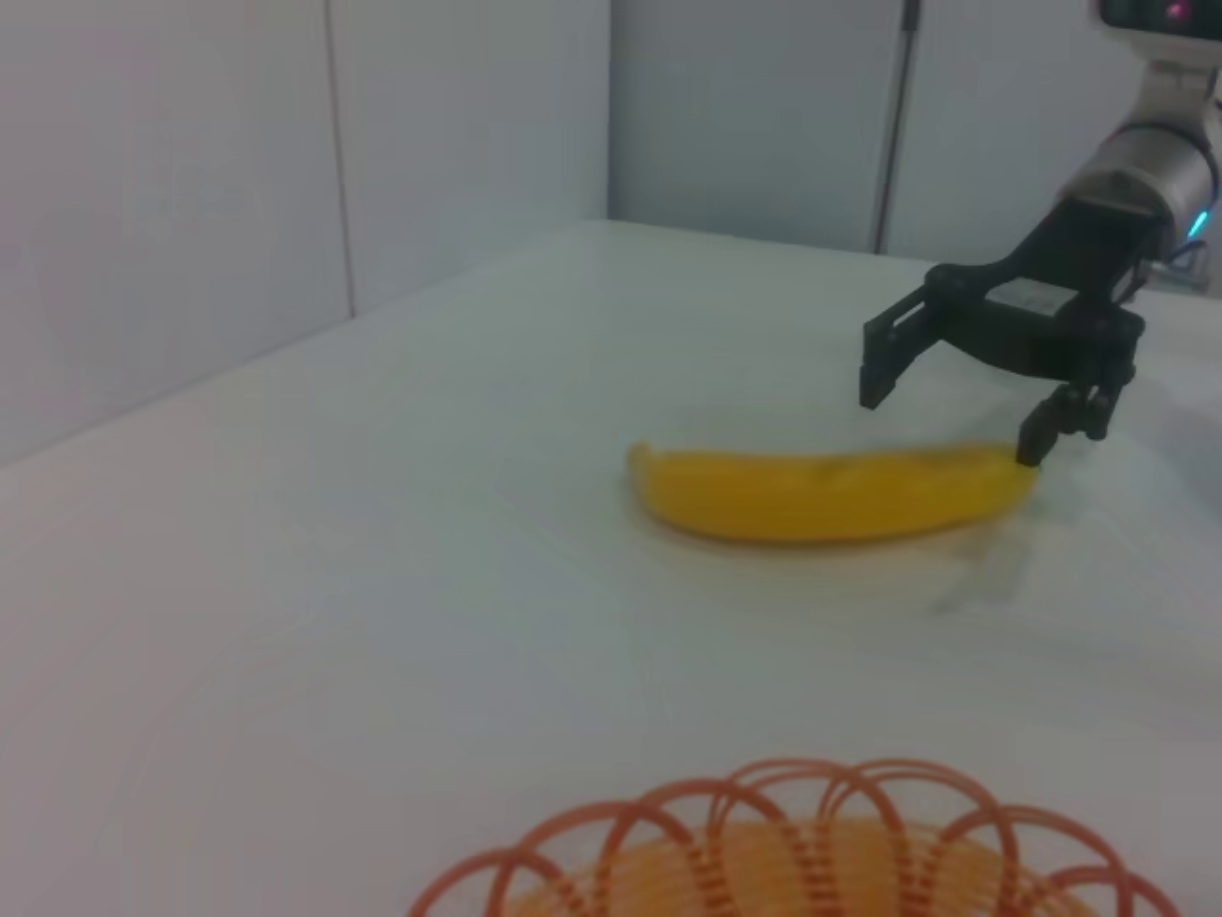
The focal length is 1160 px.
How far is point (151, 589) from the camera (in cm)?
46.9
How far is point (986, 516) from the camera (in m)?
0.533
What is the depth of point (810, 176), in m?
1.011
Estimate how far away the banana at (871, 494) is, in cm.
52.7
